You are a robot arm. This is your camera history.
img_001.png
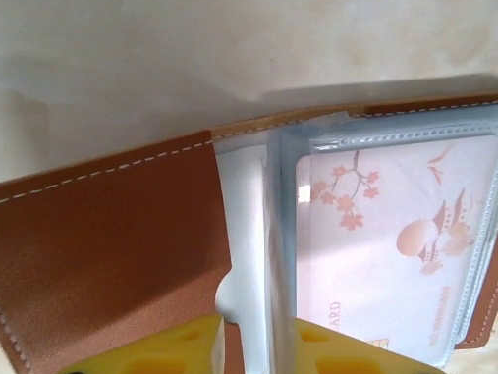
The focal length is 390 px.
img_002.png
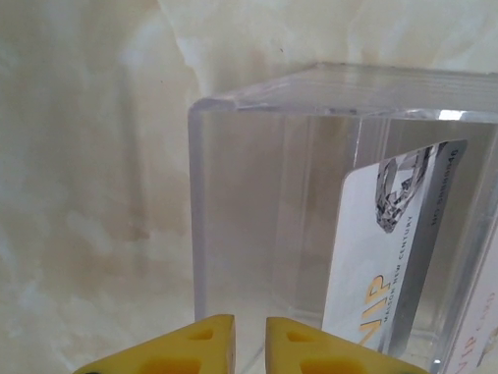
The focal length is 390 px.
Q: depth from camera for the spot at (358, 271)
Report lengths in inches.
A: 3.9
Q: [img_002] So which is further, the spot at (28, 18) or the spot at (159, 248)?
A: spot at (159, 248)
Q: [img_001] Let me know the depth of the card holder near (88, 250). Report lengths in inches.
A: 3.1
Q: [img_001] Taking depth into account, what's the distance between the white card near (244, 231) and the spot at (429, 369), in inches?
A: 2.1
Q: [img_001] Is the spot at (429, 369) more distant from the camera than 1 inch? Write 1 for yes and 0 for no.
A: 1
